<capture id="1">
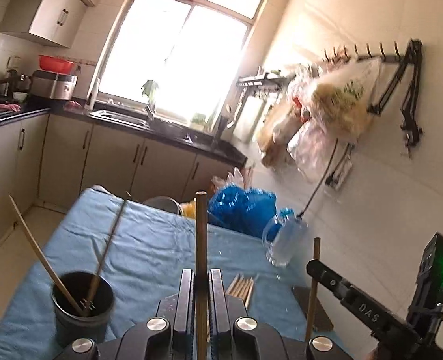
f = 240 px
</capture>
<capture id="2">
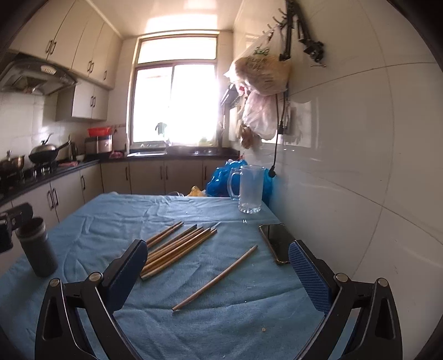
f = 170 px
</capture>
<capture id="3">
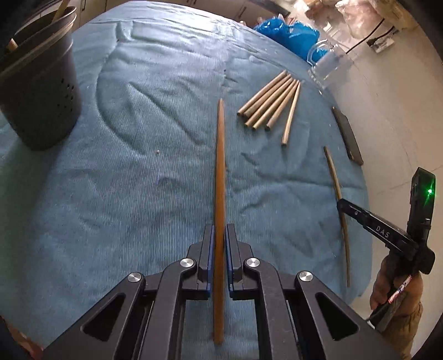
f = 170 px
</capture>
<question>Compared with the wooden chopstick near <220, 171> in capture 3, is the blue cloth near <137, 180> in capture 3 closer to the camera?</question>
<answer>Yes.</answer>
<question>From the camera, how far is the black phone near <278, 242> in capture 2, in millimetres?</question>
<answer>376 mm.</answer>
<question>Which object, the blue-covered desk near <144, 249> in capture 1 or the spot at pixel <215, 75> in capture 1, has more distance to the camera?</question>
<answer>The spot at pixel <215, 75> in capture 1.</answer>
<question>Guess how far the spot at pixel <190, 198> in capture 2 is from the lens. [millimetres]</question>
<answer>664 mm.</answer>
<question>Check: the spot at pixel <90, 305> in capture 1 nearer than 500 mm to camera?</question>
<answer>Yes.</answer>
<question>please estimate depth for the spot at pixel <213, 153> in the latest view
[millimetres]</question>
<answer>153 mm.</answer>
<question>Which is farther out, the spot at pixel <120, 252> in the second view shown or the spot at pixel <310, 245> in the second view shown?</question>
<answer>The spot at pixel <310, 245> in the second view shown.</answer>
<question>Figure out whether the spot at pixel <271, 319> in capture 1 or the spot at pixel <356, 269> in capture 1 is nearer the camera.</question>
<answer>The spot at pixel <271, 319> in capture 1.</answer>
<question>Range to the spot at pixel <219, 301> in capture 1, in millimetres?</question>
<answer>88 mm.</answer>
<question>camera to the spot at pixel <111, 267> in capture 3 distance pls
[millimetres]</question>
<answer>90 mm.</answer>
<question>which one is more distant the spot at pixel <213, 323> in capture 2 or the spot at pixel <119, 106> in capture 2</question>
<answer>The spot at pixel <119, 106> in capture 2.</answer>
